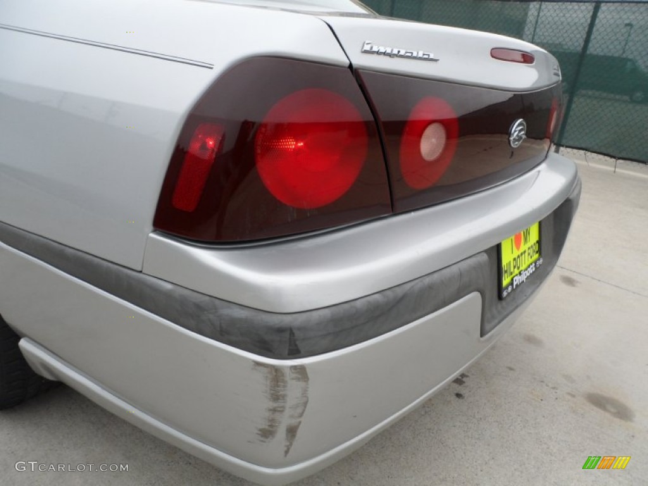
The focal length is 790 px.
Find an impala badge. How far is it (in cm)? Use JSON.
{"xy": [397, 52], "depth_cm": 143.5}
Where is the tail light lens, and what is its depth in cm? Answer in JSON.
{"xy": [274, 157], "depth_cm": 136.9}
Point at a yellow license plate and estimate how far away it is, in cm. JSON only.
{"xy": [519, 259], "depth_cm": 185.7}
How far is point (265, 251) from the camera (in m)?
1.38
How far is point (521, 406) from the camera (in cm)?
224.8
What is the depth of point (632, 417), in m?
2.25
